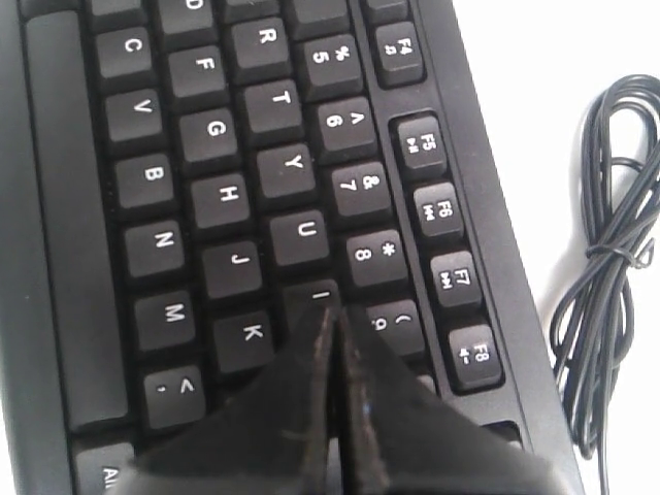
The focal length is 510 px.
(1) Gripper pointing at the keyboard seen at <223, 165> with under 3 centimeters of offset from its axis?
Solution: No.
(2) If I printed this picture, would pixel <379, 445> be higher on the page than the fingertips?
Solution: No.
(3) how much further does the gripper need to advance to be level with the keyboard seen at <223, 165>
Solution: About 1.5 inches, forward only.
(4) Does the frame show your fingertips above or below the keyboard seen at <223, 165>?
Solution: In the frame, the fingertips are below the keyboard seen at <223, 165>.
